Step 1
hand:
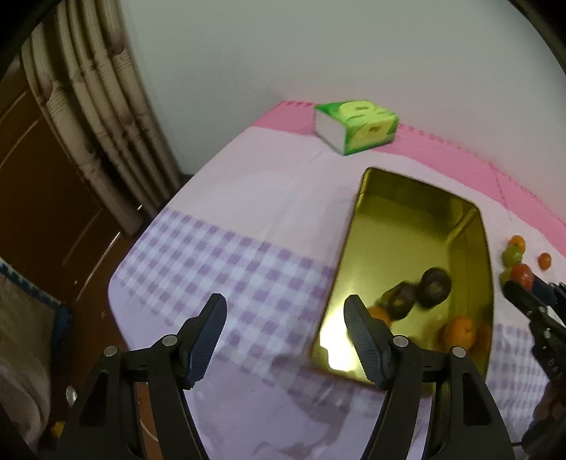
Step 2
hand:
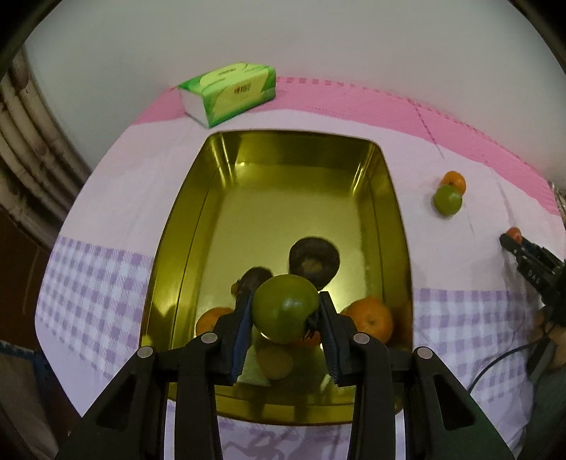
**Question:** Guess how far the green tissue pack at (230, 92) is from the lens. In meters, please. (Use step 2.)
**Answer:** I'd estimate 0.250 m.

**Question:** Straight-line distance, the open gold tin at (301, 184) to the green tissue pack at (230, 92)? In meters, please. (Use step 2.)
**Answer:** The distance is about 0.179 m.

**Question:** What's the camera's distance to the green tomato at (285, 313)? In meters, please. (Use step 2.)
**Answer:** Close to 0.096 m.

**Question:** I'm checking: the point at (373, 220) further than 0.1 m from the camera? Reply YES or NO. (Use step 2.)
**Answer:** YES

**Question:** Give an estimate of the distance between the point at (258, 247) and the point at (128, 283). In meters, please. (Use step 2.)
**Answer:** I'd say 0.135 m.

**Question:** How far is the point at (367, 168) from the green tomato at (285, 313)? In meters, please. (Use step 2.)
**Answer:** About 0.182 m apart.

